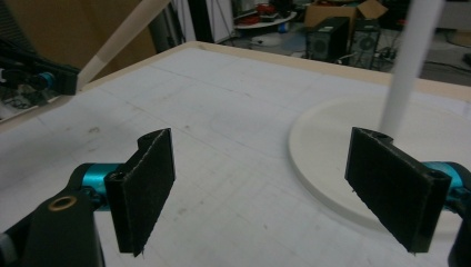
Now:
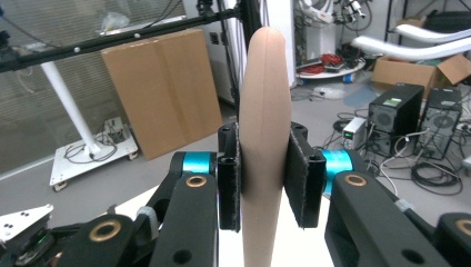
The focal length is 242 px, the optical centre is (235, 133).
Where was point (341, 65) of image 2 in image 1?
[275, 14]
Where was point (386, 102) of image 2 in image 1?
[320, 30]
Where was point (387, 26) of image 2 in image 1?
out of view
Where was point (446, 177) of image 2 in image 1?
hidden
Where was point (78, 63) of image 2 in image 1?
out of view
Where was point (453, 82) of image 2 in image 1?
[369, 21]
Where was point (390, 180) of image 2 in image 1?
hidden
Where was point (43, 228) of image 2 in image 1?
out of view
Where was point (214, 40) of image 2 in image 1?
out of view
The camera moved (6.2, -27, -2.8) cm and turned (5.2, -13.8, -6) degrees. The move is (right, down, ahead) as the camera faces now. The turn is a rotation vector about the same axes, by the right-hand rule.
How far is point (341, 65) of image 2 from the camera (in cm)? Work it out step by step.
Match in image 1: (275, 14)
Lens distortion: small
Without the rotation = (275, 14) rotated by (-5.2, 13.8, 6) degrees = (348, 40)
Shift in y = 40 - 65 = -25 px
Pixels from centre = 40 - 133 = -93 px
Depth = (focal length × move down - pixels from centre × move ahead) / shift = (242 × (-27) - (-93) × (-2.8)) / (-25) = (-6534 - 260.4) / (-25) = -6794.4 / (-25) = 271.8 cm
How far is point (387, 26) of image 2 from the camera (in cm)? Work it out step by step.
Match in image 1: out of view, so can't triangulate
Depth by eye ≈ 287.1 cm
